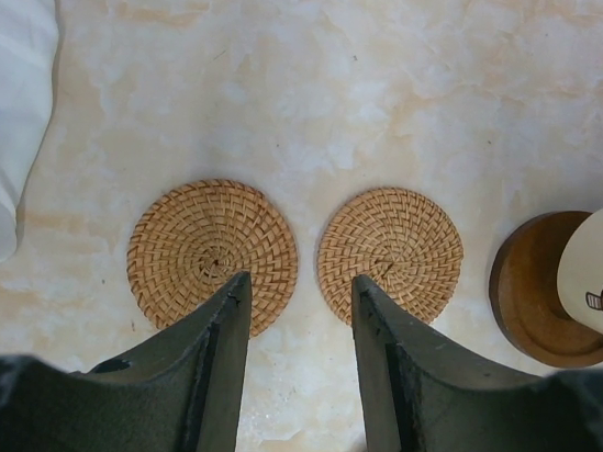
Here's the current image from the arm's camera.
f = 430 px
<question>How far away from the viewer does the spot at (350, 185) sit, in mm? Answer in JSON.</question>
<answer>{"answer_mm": 288}</answer>
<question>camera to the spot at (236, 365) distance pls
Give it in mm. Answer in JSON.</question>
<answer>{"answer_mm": 122}</answer>
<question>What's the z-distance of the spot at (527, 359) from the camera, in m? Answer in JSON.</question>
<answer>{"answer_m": 0.301}</answer>
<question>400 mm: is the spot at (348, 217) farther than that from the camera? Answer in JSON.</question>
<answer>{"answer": false}</answer>
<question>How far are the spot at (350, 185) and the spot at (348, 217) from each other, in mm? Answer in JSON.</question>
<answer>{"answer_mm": 22}</answer>
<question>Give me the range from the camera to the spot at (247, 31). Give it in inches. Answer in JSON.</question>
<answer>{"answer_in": 11.1}</answer>
